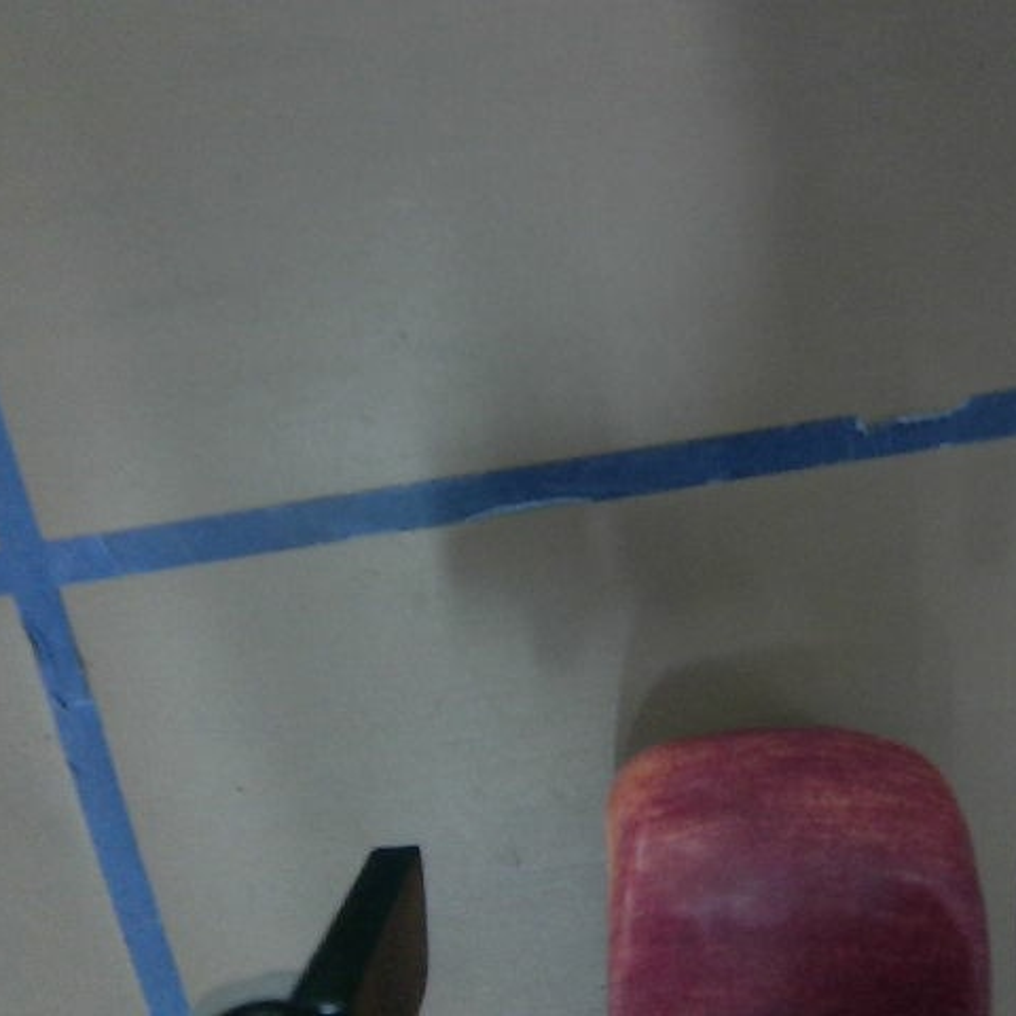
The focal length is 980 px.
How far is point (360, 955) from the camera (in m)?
0.117
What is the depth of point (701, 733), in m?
0.219
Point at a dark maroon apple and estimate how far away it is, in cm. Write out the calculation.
Position in the image: (792, 866)
Edge pixels: (610, 872), (974, 872)
Span in the image = 974 − 610 = 364 px
Physical span ≈ 6.2 cm
Distance from the camera = focal length × physical span / span in the image = 980 × 6.2 / 364 = 16.7 cm
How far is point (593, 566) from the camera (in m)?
0.209
